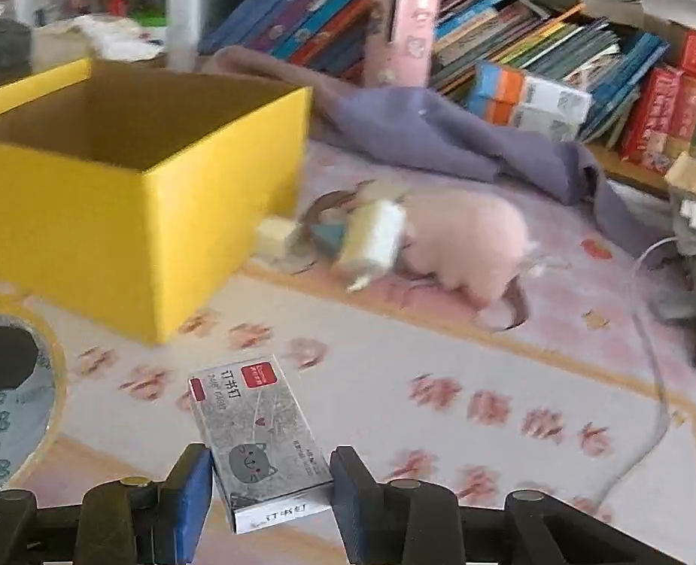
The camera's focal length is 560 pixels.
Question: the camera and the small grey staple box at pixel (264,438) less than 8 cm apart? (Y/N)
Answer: N.

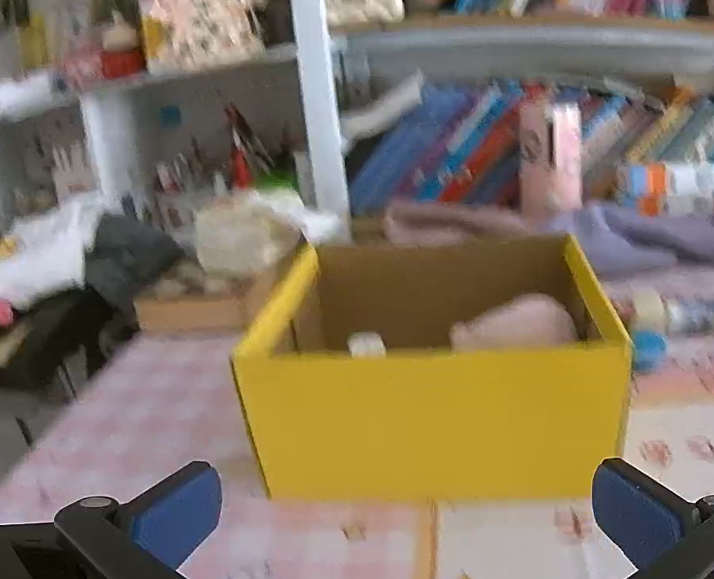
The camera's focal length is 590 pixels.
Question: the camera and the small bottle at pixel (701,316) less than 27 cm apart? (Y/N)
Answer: N.

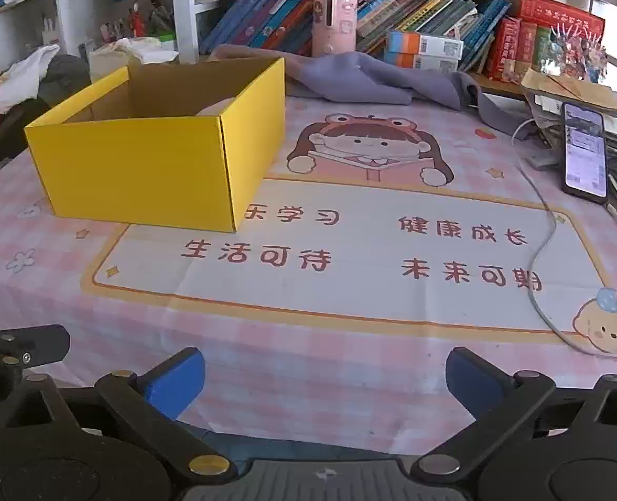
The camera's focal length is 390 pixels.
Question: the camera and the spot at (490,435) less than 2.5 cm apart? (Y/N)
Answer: N.

